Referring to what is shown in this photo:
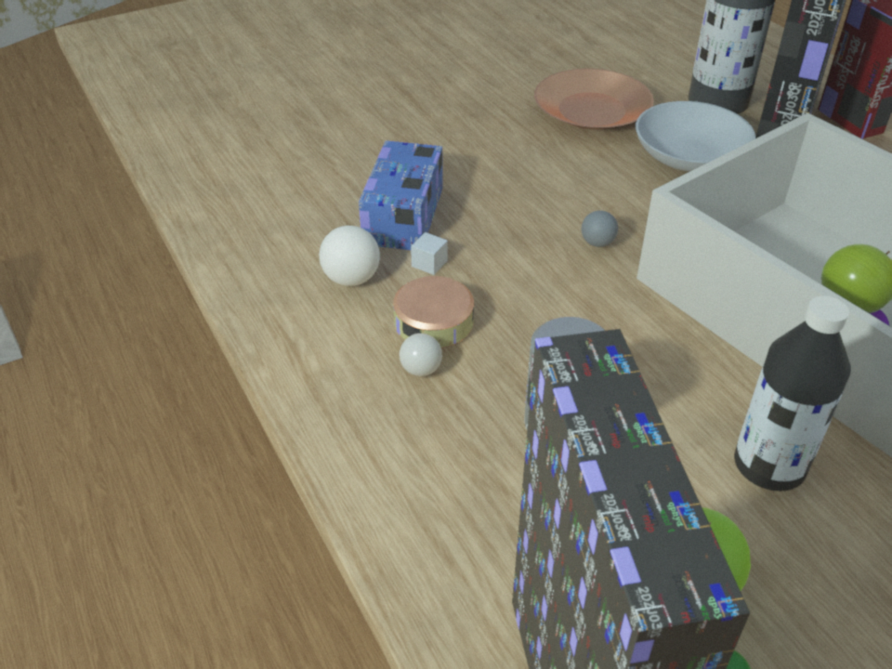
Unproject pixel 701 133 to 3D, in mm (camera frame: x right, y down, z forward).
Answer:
(348, -275, 1258)

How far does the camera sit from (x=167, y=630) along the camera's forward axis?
4.657 feet

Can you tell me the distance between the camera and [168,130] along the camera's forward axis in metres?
1.28

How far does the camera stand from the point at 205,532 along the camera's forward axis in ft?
5.08

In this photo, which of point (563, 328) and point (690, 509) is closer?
point (690, 509)

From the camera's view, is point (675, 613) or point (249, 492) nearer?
point (675, 613)

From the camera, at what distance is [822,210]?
110.5 centimetres

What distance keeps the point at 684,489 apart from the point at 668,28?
4.007 ft

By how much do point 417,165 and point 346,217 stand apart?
111 millimetres

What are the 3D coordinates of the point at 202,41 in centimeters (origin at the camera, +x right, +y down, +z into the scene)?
(-39.2, -47.1, 148.0)

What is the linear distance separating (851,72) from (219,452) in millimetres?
1195

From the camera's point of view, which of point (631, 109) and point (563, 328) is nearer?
point (563, 328)

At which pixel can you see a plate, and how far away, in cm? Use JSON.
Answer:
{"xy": [593, 98], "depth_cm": 133.7}

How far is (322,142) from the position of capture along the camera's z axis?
49.53 inches

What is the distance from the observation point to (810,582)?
2.499 feet

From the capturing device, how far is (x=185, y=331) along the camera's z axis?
191.0 centimetres

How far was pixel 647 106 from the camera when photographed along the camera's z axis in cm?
128.7

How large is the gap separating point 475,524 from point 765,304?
0.36 meters
